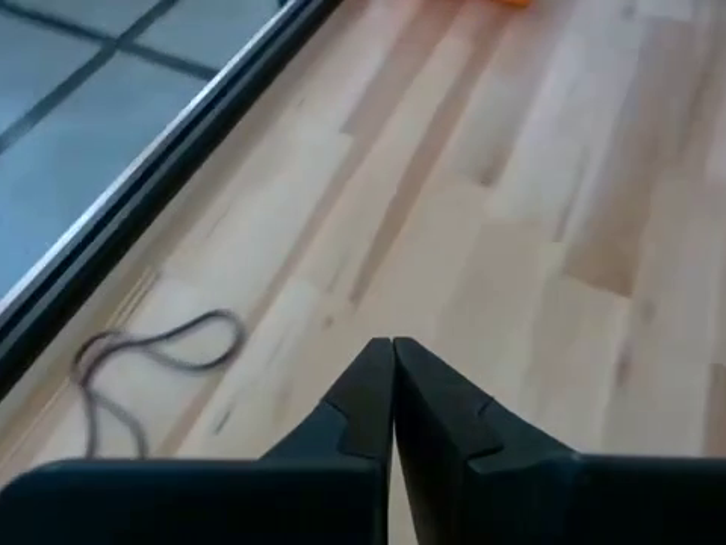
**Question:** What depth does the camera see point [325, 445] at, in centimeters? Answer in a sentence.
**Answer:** Its depth is about 6.0 cm.

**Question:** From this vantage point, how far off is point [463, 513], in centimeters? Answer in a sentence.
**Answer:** It's about 6.1 cm away.

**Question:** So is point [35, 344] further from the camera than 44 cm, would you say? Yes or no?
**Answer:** No

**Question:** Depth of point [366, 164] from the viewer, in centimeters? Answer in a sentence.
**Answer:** It's roughly 32.6 cm from the lens.

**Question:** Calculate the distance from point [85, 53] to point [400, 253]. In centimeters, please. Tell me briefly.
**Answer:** About 198.9 cm, straight-line.

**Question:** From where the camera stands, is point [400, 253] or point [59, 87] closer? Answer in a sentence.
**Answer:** Point [400, 253] is in front.

